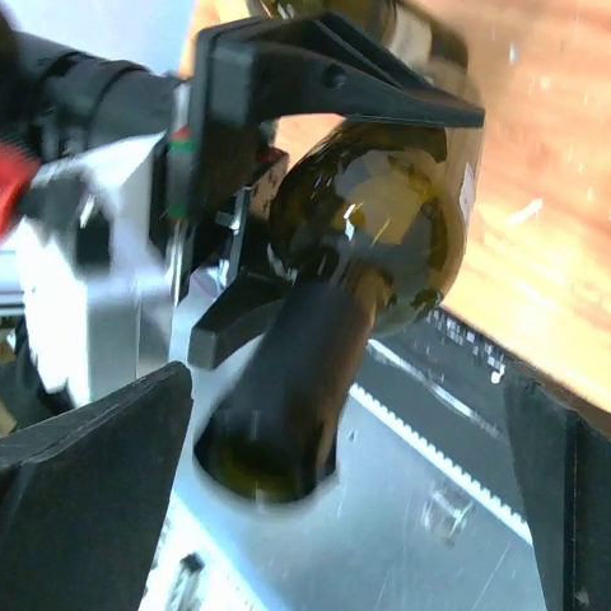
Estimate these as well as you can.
How far away does the bottle @ x=374, y=196 sit from the point where this was shot? Roughly is fine.
It's about 7 in away.
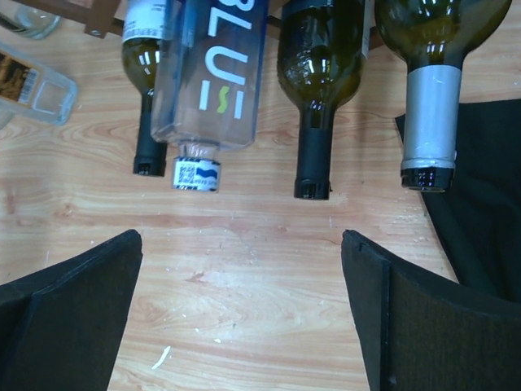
How far away does the dark bottle @ x=144, y=22 sit from the point where this was shot? Roughly is fine.
It's about 12 in away.
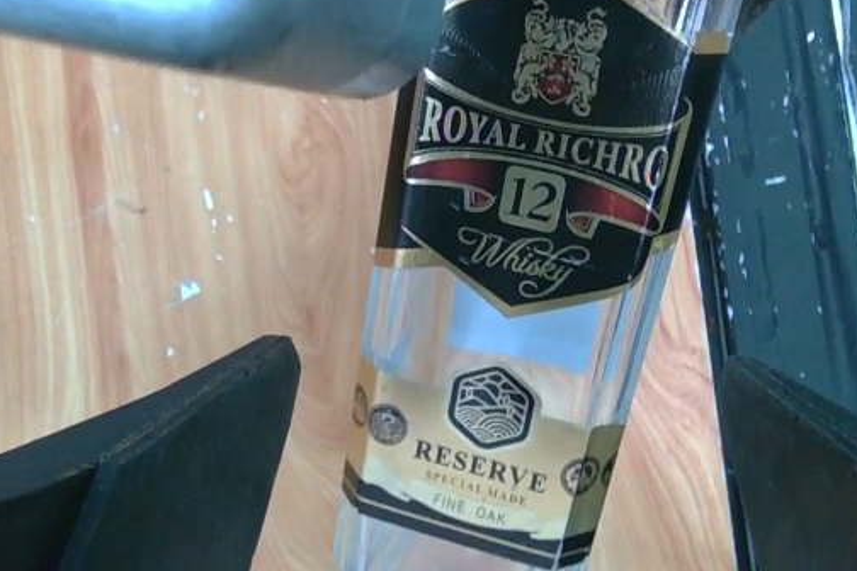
How far away does the black whisky label @ x=548, y=118 sit from the point where this was shot? Roughly is fine.
It's about 5 in away.
